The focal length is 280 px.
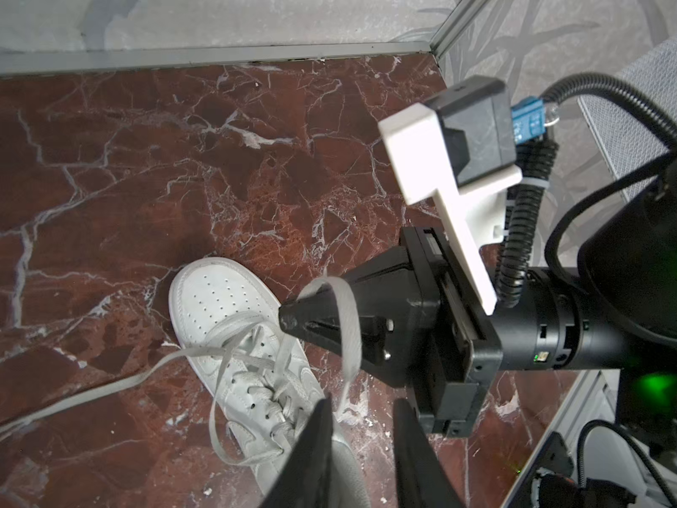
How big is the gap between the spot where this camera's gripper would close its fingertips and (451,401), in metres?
0.056

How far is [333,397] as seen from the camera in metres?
0.354

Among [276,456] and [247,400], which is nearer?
[276,456]

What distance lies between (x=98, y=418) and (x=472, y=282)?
13.02 inches

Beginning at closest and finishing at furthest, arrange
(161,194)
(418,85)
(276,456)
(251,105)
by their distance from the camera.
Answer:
(276,456) → (161,194) → (251,105) → (418,85)

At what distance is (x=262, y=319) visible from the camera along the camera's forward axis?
0.281 m

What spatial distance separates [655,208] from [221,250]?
34.9 centimetres

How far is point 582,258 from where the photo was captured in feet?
0.437

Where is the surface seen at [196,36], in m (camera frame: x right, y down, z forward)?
(-0.182, -0.263, 0.386)

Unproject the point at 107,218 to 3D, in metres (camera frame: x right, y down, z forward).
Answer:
(-0.227, -0.033, 0.304)

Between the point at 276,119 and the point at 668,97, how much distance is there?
1.815ft

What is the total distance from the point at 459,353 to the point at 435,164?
80mm

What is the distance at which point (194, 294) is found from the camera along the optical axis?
0.270 meters

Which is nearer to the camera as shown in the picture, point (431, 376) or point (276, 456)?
point (431, 376)

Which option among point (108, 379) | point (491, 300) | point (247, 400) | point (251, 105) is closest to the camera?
point (491, 300)

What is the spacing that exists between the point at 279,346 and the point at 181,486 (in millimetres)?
149

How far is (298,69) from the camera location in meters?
0.434

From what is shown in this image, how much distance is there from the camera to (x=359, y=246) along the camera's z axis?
0.413m

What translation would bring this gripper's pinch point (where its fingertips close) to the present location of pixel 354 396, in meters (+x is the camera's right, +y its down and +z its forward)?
(0.014, 0.119, 0.270)

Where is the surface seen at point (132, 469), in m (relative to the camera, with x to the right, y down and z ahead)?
(-0.182, 0.179, 0.271)

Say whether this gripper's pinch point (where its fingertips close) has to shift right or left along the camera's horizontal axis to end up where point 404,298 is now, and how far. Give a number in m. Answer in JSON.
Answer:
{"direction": "right", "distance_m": 0.025}

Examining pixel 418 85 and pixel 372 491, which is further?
pixel 418 85

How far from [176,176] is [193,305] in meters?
0.151

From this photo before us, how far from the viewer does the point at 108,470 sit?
10.43 inches

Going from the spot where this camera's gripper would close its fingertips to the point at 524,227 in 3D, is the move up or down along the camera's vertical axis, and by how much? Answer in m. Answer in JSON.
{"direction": "up", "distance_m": 0.061}

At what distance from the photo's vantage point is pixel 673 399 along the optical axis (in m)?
0.122

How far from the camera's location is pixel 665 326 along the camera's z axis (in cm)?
10.6
